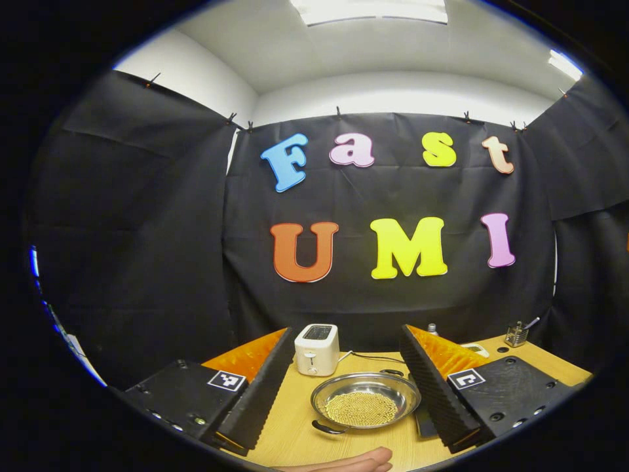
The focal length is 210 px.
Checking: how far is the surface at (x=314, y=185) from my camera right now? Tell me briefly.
Estimated at 95.6 centimetres.

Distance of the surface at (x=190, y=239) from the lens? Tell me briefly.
Roughly 85.0 centimetres.

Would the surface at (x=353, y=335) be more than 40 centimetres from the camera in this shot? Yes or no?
yes

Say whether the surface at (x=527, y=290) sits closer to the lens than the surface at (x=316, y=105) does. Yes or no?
yes

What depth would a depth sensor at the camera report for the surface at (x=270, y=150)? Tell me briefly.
Close to 102.1 centimetres.

